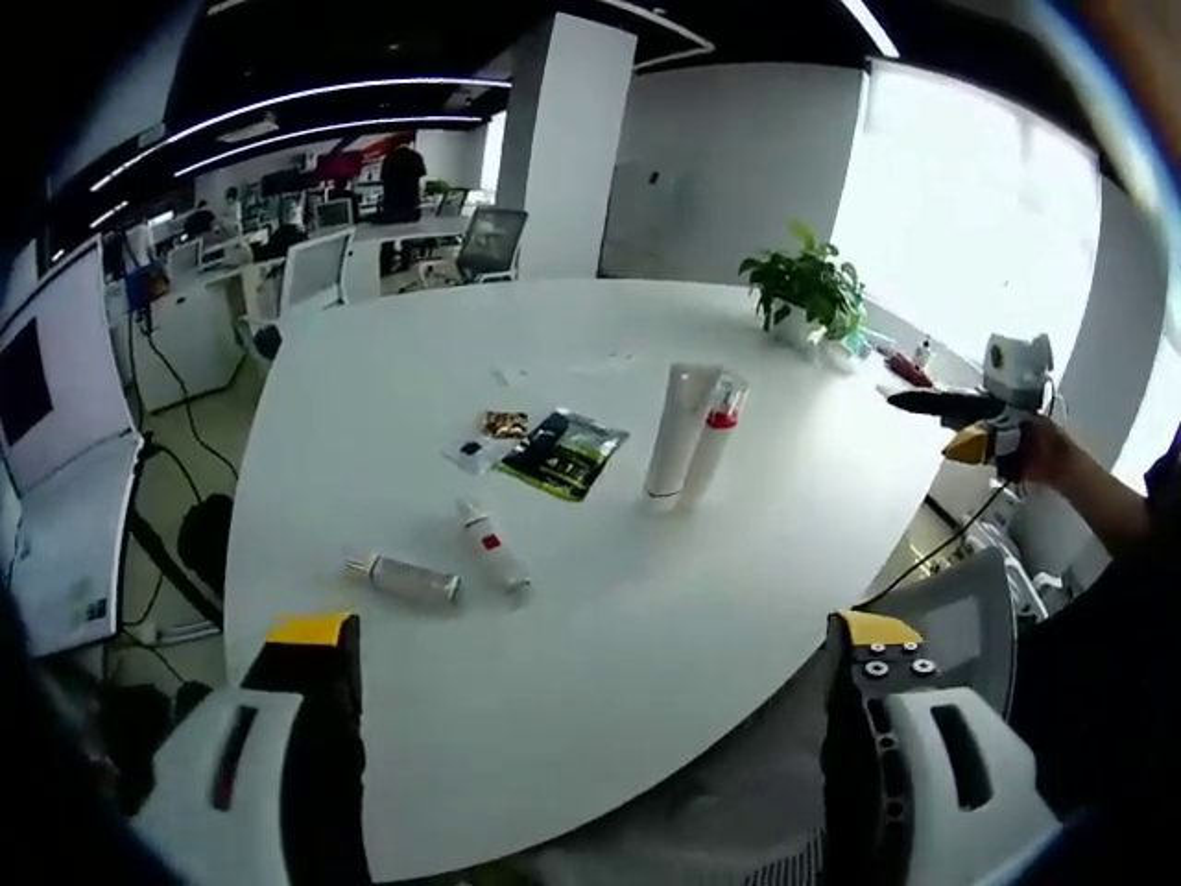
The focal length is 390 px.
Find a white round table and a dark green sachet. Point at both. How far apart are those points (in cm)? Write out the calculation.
White round table: at (608, 628), depth ≈ 32.2 cm
Dark green sachet: at (560, 454), depth ≈ 49.9 cm
Offset across the image ≈ 16.2 cm
Depth offset = 49.9 − 32.2 = 17.7 cm
Straight-line distance = √(offset across the image² + depth offset²) = √(16.2² + 17.7²) = 24.0 cm
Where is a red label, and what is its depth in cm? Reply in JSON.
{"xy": [491, 543], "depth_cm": 34.6}
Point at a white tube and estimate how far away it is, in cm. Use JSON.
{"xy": [670, 431], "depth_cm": 37.1}
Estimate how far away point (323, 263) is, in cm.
127.5
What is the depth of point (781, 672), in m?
0.294
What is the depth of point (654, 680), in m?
0.286
